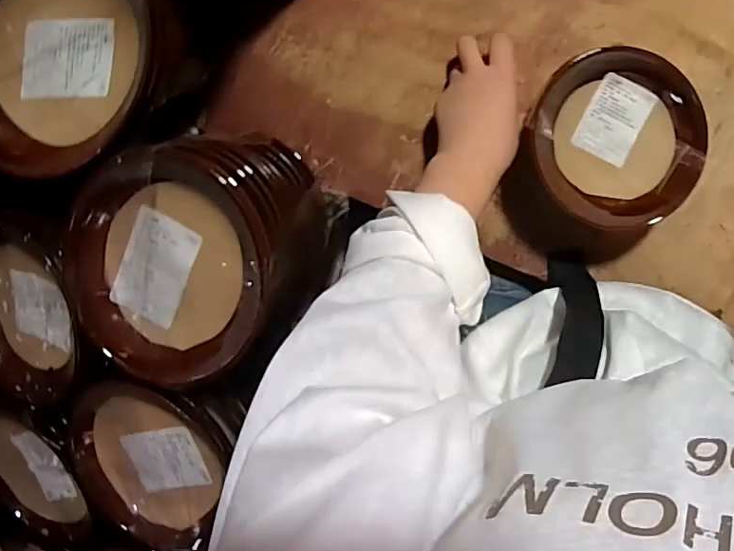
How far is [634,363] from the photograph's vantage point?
35.7cm

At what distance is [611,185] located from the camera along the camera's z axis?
1.435 feet

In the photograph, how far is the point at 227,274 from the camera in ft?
1.21

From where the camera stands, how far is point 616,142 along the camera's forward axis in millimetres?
437

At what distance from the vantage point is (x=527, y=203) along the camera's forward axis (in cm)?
50.4

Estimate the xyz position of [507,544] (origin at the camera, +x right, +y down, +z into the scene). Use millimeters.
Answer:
(48, 101, 199)

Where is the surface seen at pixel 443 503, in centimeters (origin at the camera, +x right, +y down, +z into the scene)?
(3.2, 11.0, 26.6)

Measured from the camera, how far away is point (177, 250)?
0.37 meters

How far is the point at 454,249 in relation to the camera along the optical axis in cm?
36.4

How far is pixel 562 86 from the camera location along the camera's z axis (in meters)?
0.40

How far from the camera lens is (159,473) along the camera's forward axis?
42.4cm
